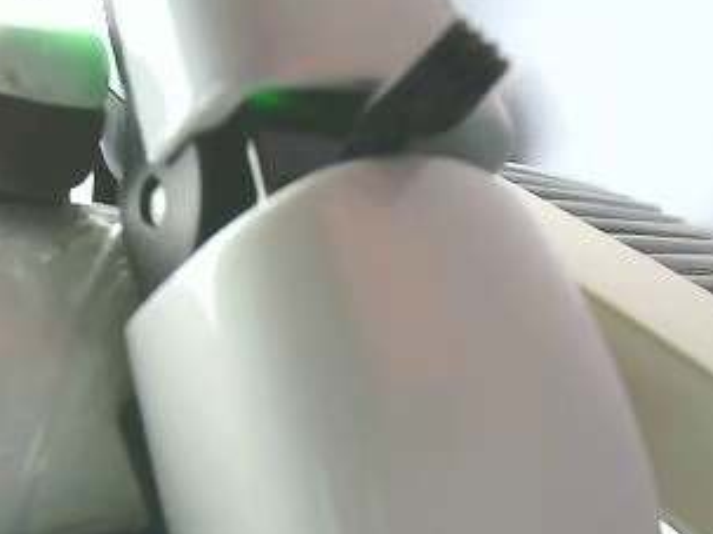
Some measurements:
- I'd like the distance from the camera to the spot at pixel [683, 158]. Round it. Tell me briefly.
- Looks like 10 inches.
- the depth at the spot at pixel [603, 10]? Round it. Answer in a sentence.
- That's 11 inches.
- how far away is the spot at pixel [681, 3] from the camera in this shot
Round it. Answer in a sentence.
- Its depth is about 10 inches.
